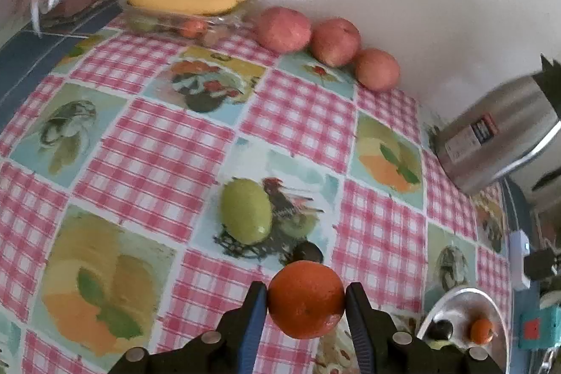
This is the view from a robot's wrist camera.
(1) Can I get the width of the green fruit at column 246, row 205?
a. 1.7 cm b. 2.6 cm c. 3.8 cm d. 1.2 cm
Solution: c. 3.8 cm
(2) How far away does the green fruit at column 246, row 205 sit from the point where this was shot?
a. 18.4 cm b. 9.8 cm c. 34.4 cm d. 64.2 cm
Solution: a. 18.4 cm
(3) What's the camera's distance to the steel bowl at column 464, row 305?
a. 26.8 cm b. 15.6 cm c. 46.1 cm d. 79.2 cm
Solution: a. 26.8 cm
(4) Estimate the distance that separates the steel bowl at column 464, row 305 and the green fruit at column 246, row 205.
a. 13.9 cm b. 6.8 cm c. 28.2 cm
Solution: c. 28.2 cm
